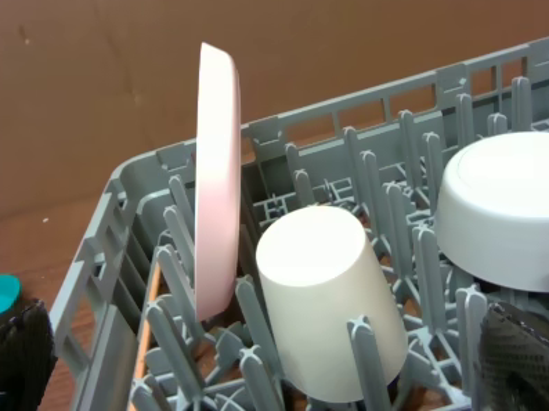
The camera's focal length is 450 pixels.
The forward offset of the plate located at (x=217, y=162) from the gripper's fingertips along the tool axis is 13.4 cm.
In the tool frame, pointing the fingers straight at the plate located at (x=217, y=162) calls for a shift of 2.4 cm to the left and 2.4 cm down.
